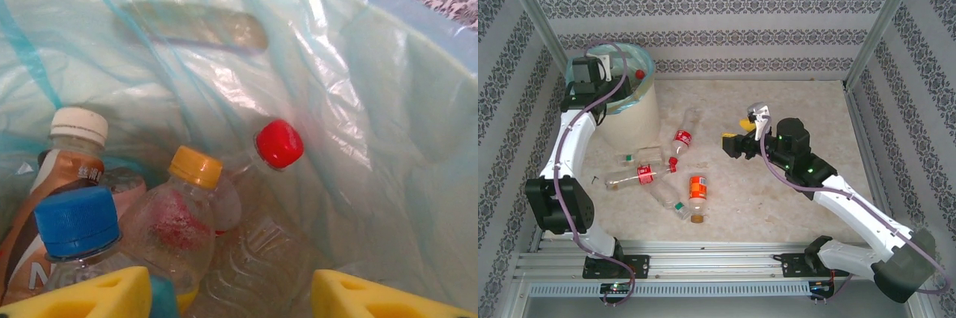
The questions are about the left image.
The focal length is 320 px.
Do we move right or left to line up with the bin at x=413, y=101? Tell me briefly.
The bin at x=413, y=101 lies to the gripper's right.
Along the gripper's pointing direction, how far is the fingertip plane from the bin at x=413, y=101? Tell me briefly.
The approach depth from the fingertips to the bin at x=413, y=101 is about 0.073 m.
